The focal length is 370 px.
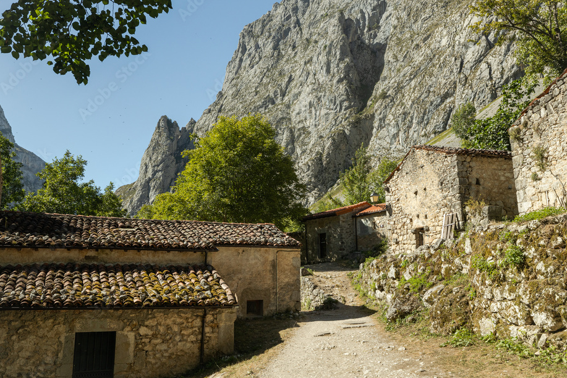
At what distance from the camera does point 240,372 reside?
373 inches

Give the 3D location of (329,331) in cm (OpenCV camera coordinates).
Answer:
(149, 470, 1207)

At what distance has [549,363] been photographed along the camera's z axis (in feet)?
22.7

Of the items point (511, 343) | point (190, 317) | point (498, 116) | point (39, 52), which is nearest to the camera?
point (39, 52)

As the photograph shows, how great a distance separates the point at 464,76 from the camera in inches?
2870

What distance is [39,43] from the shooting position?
5.01 metres

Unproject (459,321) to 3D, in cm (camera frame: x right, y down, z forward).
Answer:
(453, 343, 955)

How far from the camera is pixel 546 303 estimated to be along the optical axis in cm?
754

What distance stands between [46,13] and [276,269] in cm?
1195

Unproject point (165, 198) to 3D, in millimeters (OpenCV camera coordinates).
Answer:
(-9233, 756, 28524)

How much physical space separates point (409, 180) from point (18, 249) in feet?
54.0

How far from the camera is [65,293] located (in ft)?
32.0

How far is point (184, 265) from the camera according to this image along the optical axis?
12.8 metres

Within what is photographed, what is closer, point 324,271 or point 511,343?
point 511,343

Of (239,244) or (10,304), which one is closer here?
(10,304)

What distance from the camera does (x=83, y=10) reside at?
201 inches

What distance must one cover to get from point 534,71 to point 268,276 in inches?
789

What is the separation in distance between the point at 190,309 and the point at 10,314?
181 inches

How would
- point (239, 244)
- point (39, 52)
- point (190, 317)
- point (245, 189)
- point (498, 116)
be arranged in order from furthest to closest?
point (245, 189)
point (498, 116)
point (239, 244)
point (190, 317)
point (39, 52)

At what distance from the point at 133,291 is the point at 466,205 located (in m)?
12.8

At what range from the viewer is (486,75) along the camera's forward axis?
6792 cm

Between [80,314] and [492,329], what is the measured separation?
34.5 ft

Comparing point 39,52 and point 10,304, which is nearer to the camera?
point 39,52
